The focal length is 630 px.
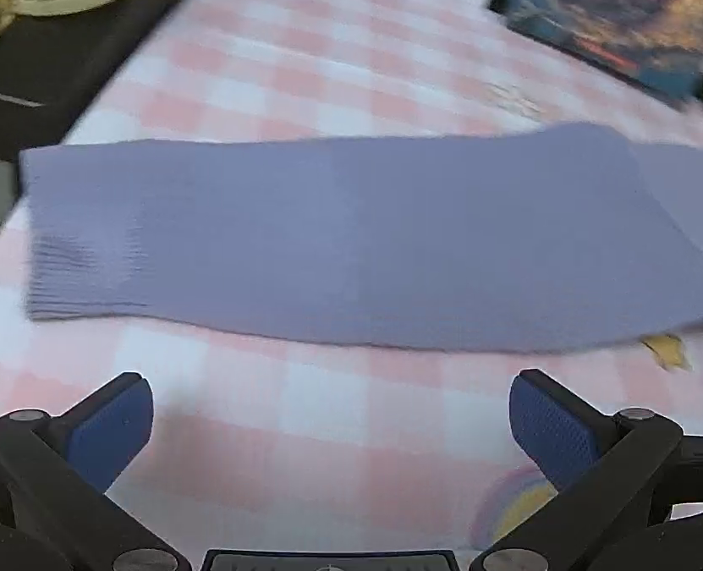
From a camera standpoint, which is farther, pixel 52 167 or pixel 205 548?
pixel 52 167

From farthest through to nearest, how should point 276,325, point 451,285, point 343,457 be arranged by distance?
point 451,285 > point 276,325 > point 343,457

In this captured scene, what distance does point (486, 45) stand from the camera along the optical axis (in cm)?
42.1

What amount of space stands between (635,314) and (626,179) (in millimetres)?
100

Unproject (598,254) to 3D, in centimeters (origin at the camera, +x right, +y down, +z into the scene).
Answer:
(11.0, -1.2, 26.6)

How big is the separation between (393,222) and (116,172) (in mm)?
108

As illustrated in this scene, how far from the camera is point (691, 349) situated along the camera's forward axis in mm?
258

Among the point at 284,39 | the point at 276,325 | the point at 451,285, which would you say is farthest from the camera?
the point at 284,39

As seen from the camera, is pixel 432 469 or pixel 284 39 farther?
pixel 284 39

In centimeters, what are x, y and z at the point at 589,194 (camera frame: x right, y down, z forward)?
(11.7, -4.3, 29.4)

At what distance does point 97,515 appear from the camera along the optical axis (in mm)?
69

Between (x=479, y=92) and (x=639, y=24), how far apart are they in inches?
7.30

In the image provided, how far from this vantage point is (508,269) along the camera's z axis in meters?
0.248

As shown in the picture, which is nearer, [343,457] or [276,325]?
[343,457]

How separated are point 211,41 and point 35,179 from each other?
151 mm

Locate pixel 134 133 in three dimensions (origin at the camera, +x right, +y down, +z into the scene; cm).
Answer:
(-9.0, -6.2, 24.7)

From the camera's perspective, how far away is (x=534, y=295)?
0.243 m

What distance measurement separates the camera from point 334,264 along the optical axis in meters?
0.227

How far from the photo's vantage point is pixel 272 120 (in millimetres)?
282

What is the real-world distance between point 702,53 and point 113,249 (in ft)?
1.513

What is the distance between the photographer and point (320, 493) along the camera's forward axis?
16.9 centimetres

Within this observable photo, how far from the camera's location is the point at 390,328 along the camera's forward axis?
0.215 meters

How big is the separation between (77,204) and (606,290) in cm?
21.0
